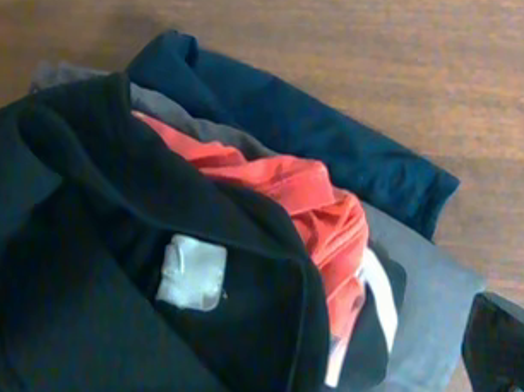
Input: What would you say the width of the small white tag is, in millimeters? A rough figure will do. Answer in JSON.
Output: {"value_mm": 26}
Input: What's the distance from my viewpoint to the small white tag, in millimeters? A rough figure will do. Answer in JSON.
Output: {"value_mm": 233}
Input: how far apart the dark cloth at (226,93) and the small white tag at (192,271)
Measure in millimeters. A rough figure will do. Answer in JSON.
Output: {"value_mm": 181}
